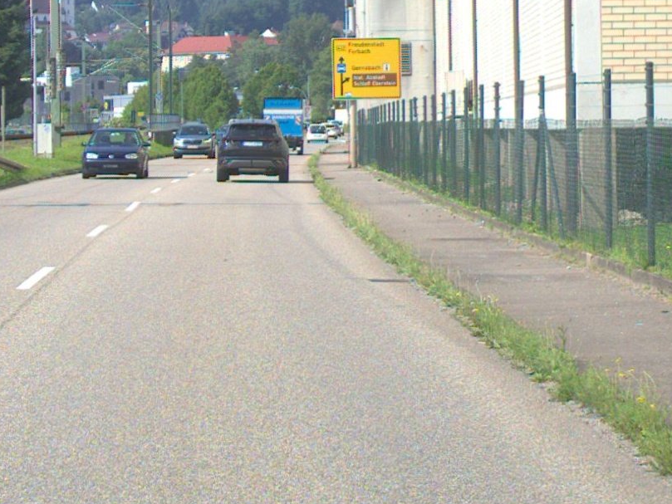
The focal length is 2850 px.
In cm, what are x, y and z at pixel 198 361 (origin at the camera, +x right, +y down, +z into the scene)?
(-90, 71, 1870)

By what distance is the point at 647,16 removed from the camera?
32.4 m

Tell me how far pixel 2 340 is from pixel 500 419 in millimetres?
5714

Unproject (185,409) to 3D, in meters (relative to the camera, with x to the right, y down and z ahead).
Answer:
(-0.82, 0.86, 15.53)

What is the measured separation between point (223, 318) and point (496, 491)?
10.7 metres

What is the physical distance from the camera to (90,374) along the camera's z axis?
693 inches

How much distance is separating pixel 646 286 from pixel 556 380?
27.9ft

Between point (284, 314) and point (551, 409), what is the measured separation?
791 centimetres

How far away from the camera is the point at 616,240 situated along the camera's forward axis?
3082 cm

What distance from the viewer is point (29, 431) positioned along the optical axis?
47.1 ft

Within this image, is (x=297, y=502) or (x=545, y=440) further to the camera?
(x=545, y=440)

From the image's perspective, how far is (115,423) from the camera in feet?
48.4

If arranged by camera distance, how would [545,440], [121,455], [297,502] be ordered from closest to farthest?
[297,502] < [121,455] < [545,440]

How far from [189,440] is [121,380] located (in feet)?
10.6

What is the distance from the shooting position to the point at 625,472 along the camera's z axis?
1305 cm

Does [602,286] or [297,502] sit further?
[602,286]

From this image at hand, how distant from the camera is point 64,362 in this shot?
18.5 meters

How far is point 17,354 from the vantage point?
19.0 metres

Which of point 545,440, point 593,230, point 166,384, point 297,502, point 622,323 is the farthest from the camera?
point 593,230

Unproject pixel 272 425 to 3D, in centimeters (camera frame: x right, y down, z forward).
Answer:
(-33, 89, 1480)

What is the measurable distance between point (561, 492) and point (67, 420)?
137 inches

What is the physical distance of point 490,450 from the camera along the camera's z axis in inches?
547

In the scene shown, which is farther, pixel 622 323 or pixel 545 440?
pixel 622 323
